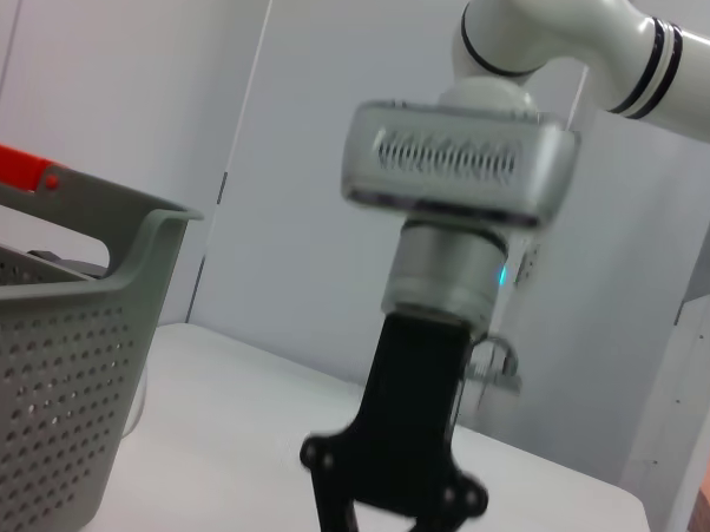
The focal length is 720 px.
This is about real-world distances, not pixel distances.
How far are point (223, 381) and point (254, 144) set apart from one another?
1.100 ft

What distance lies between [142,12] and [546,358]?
0.61 metres

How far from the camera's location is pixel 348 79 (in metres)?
0.91

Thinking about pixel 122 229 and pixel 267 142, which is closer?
pixel 122 229

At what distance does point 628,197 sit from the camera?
0.90 m

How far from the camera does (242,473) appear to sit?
555 mm

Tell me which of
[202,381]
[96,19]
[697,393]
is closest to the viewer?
[96,19]

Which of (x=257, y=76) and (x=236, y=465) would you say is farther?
(x=257, y=76)

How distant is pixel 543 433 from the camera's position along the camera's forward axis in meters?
0.92

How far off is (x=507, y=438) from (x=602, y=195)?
0.33m

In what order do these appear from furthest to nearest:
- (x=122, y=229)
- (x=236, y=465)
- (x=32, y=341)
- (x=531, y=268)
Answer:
1. (x=531, y=268)
2. (x=236, y=465)
3. (x=122, y=229)
4. (x=32, y=341)

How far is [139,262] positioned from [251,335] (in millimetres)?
611

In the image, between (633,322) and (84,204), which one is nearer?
(84,204)

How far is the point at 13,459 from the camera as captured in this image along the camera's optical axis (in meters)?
0.31

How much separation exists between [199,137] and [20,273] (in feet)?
1.42

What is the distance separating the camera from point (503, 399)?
3.023 feet

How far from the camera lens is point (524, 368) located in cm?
91.8

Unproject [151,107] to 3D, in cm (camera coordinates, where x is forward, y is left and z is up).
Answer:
(75.7, 21.4, 16.7)

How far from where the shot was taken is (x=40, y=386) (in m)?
0.32

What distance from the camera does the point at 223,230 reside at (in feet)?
3.13

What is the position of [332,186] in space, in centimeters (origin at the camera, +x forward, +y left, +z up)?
(92.1, 3.0, 10.2)

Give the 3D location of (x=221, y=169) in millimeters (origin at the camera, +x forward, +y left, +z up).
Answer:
(938, 175, 127)

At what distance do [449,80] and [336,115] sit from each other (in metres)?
0.15
